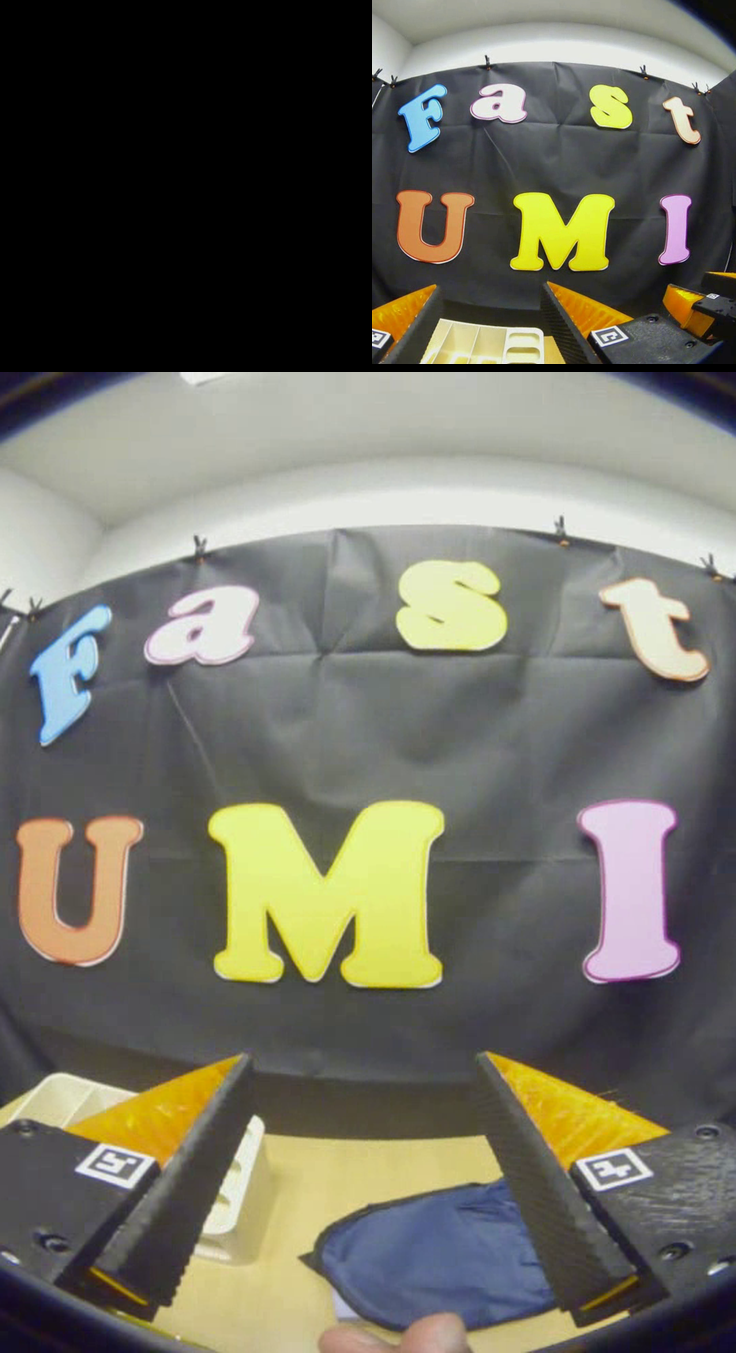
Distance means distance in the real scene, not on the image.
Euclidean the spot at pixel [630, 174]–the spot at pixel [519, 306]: 62.4 cm
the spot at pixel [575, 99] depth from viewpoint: 75.0 cm
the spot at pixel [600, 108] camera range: 73.6 cm
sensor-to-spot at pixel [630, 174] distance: 67.8 cm
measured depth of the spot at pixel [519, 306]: 54.6 cm
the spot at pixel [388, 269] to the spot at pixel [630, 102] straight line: 120.8 cm
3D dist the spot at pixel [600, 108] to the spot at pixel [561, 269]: 66.5 cm
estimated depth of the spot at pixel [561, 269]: 59.0 cm
